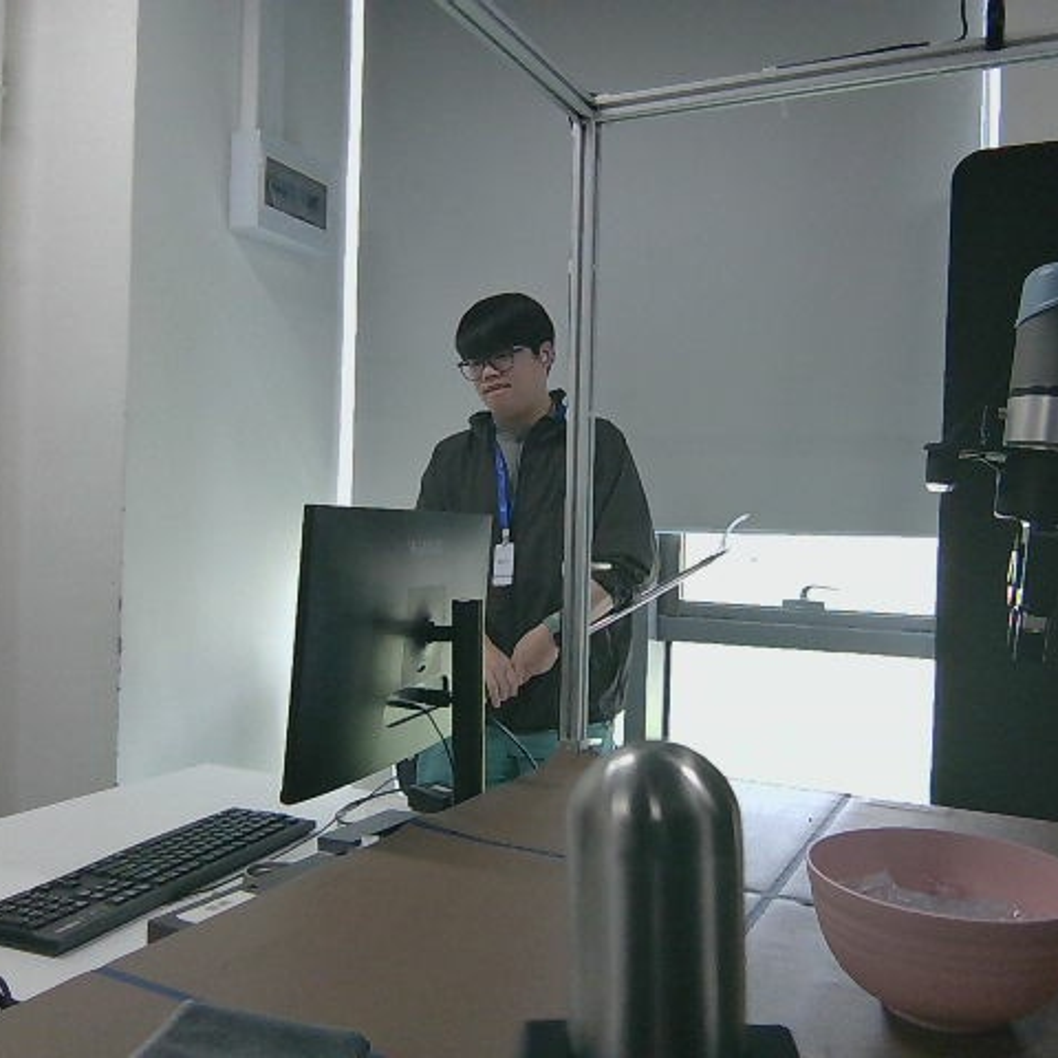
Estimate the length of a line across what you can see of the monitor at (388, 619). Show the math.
Actual size ≈ 31.3 cm
Endpoints: (382, 768), (394, 510)
Size in pixels = √((394 − 382)² + (768 − 510)²) = 258 px
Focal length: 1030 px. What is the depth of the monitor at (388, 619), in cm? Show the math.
Depth = focal length × actual size ÷ size in pixels = 1030 × 31.3 ÷ 258 = 125.0 cm
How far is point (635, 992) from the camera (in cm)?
12.2
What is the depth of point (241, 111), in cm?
256.5
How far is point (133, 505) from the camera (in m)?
2.262
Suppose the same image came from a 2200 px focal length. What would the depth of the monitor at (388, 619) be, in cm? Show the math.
Depth = focal length × actual size ÷ size in pixels = 2200 × 31.3 ÷ 258 = 266.9 cm
